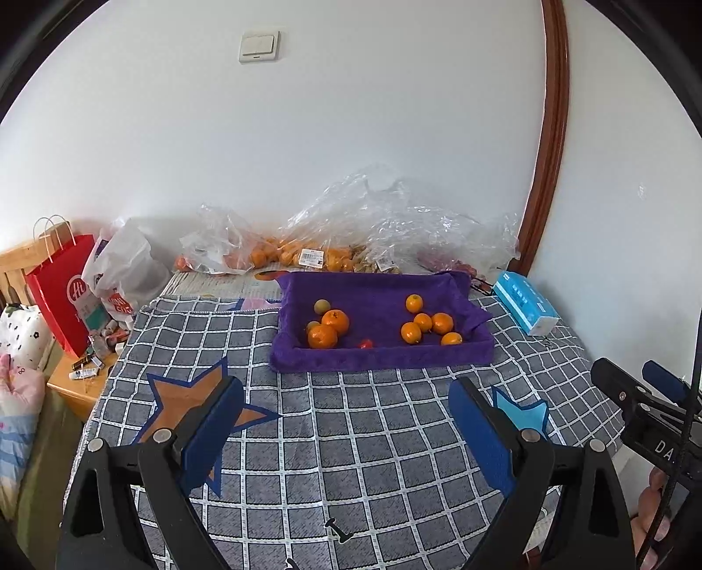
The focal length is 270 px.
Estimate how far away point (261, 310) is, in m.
0.457
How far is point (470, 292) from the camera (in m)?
0.573
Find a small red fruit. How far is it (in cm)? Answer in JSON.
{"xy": [365, 343], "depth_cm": 38.8}
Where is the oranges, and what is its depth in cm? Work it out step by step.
Pixel: (336, 322)
Endpoints: (325, 313), (348, 328)
Span in pixels = sqrt((348 - 325)**2 + (328 - 313)**2) = 27 px
Real span ~ 4.2 cm
Distance = focal length * real span / span in pixels = 270 * 4.2 / 27 = 42.0 cm
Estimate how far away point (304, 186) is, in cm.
58.6
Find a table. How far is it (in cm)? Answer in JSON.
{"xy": [351, 439], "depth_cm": 28.2}
